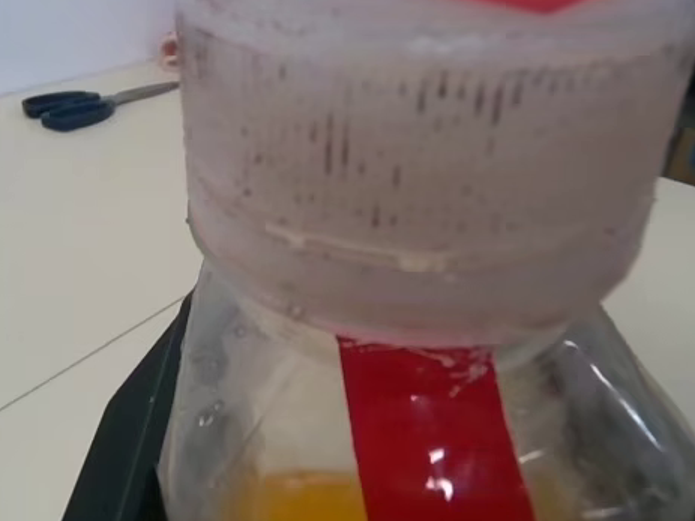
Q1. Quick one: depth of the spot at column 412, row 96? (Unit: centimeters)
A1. 6.5 cm

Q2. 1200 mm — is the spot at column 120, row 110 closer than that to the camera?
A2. Yes

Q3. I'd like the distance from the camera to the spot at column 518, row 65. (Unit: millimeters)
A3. 64 mm

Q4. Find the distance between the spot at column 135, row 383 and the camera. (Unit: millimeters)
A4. 71 mm

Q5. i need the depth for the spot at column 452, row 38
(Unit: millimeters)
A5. 64 mm

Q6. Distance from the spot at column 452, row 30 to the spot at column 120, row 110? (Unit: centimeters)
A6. 60.4 cm

